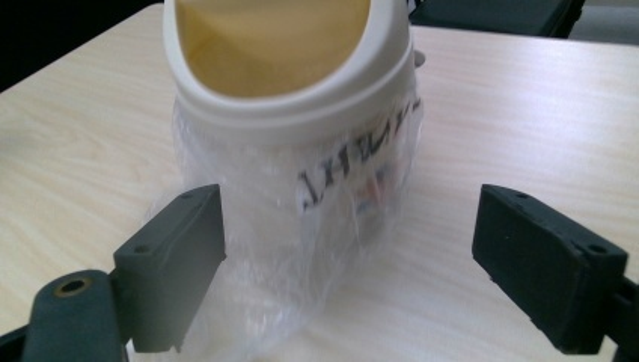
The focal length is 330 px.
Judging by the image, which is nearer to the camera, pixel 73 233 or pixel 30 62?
pixel 73 233

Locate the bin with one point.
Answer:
(291, 83)

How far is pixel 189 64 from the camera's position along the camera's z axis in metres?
0.157

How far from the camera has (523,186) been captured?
0.262 metres

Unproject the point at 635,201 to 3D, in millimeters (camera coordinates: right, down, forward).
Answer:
(234, 14, 240)

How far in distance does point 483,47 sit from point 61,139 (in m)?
0.525

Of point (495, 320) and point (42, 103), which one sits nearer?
point (495, 320)

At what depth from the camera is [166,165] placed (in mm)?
337

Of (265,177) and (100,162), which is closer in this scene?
(265,177)

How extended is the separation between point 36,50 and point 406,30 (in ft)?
2.558

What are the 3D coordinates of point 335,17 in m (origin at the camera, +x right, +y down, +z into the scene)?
(0.009, -0.088, 0.174)

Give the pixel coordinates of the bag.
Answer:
[332,204]

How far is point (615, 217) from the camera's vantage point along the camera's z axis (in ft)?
0.768

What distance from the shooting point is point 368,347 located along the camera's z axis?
202 millimetres

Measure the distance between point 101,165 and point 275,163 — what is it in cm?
28.9

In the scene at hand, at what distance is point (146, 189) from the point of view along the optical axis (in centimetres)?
31.8

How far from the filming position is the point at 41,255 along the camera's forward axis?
0.932 feet

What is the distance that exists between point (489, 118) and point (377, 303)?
0.214 m

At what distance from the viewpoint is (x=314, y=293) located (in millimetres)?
229
